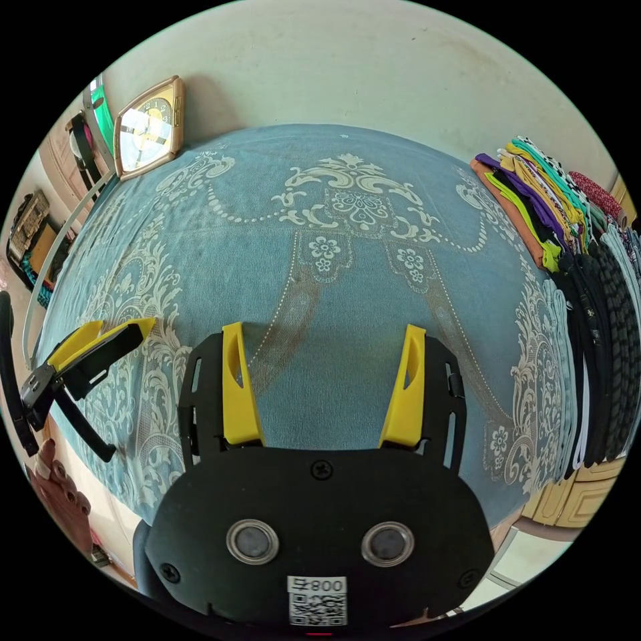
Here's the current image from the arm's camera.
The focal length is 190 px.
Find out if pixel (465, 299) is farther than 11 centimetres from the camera Yes.
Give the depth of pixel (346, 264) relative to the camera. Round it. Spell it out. Twenty-six centimetres.
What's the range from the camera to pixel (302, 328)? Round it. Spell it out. Twenty-three centimetres.
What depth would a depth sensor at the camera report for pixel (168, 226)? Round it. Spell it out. Twenty-nine centimetres.
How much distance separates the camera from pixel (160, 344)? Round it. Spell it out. Twenty-one centimetres.
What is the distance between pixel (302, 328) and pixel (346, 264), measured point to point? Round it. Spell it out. Eleven centimetres.
